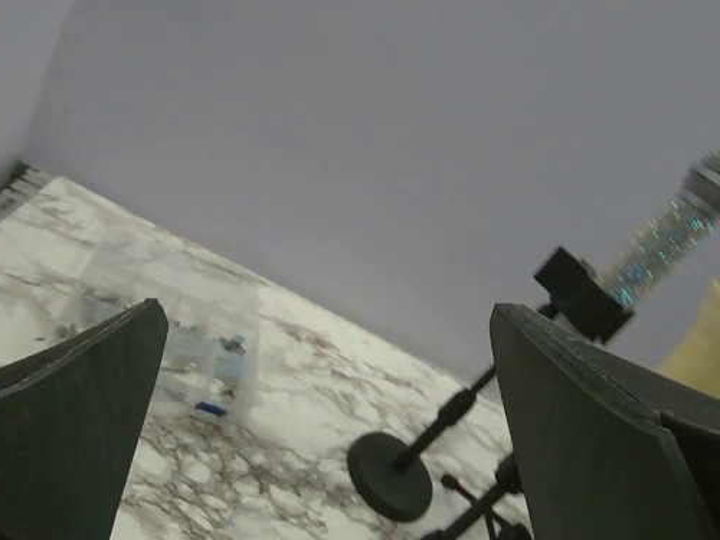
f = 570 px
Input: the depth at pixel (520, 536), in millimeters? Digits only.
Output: 601
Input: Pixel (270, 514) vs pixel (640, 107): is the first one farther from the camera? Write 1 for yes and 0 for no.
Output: 0
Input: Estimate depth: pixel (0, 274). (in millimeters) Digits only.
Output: 558
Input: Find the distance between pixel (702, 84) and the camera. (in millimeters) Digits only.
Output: 696
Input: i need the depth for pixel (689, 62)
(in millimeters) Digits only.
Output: 683
